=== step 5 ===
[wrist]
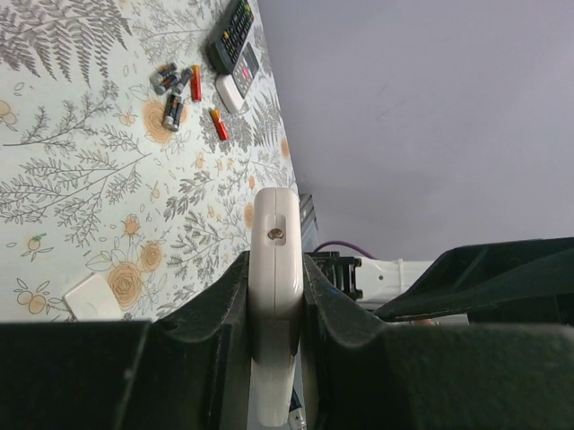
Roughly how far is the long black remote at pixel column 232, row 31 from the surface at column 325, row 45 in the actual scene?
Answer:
Roughly 25.3 cm.
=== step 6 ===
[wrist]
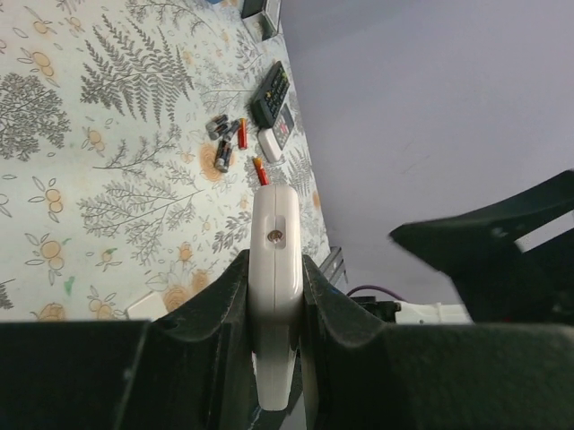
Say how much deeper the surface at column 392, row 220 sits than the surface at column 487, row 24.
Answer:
Roughly 15.0 cm.
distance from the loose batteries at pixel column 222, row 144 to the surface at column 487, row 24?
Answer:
Roughly 54.2 cm.
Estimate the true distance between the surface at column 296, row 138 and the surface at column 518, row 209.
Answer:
Roughly 51.1 cm.
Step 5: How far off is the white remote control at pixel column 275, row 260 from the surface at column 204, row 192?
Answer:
Roughly 34.7 cm.
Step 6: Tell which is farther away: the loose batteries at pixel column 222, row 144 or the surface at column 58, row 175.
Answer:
The loose batteries at pixel column 222, row 144.
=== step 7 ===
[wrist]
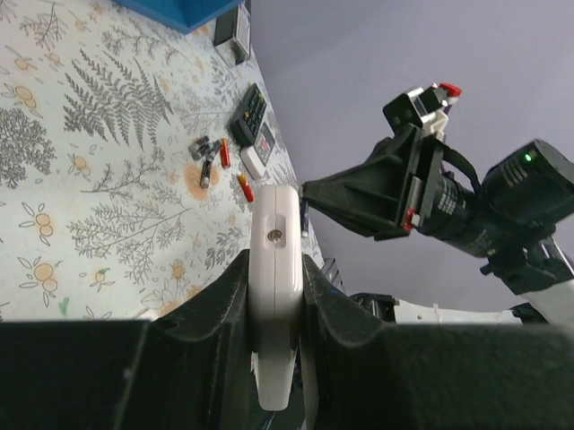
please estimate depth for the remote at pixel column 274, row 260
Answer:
Roughly 10.4 cm.
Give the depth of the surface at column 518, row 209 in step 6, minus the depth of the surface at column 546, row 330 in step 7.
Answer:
17.6 cm.
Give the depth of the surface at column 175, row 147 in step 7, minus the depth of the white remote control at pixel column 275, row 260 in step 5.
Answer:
29.6 cm.
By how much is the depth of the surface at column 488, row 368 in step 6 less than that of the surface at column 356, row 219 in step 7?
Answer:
26.7 cm.
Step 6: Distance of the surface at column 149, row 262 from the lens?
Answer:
Roughly 30.3 cm.
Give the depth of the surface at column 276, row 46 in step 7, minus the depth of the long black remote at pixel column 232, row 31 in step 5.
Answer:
28.3 cm.
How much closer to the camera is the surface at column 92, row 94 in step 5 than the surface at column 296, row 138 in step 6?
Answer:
39.0 cm.
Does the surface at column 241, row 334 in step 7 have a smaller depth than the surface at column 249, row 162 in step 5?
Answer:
Yes.
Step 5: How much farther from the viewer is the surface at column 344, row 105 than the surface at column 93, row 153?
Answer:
Roughly 41.5 cm.
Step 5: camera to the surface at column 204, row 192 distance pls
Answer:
Roughly 43.8 cm.
